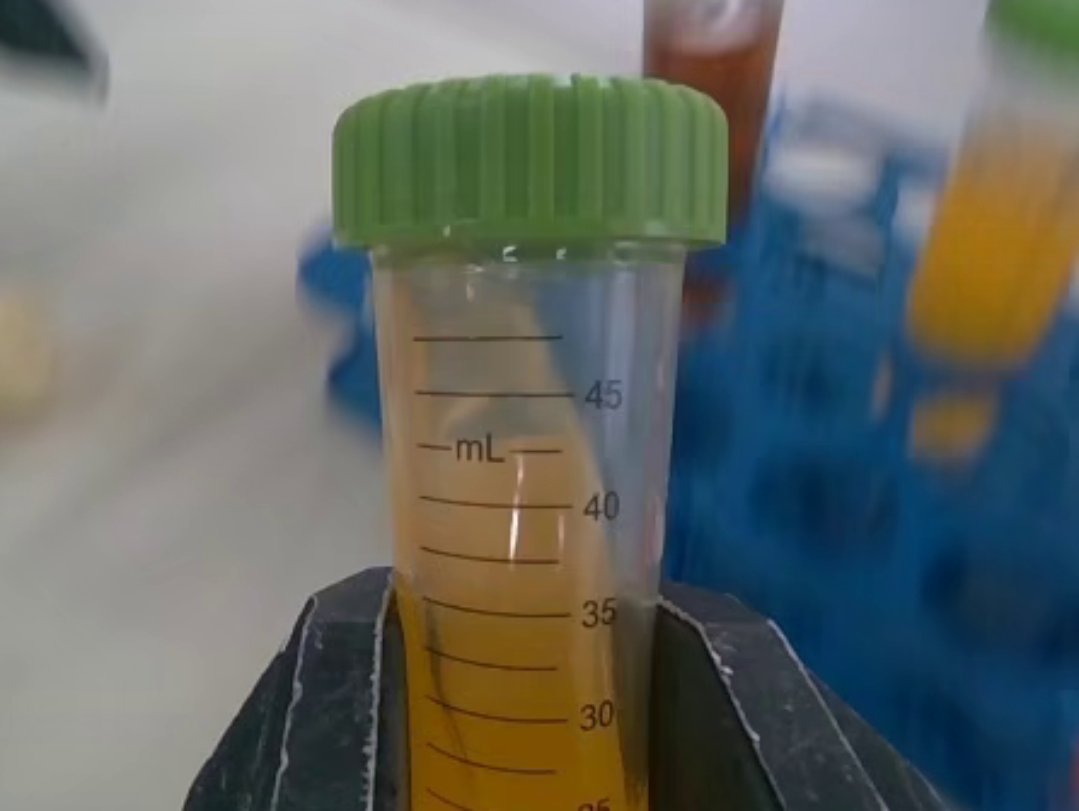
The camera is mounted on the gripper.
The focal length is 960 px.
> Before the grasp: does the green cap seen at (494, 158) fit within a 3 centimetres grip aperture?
yes
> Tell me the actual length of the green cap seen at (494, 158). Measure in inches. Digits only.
1.3
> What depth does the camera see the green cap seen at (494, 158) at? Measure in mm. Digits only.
71
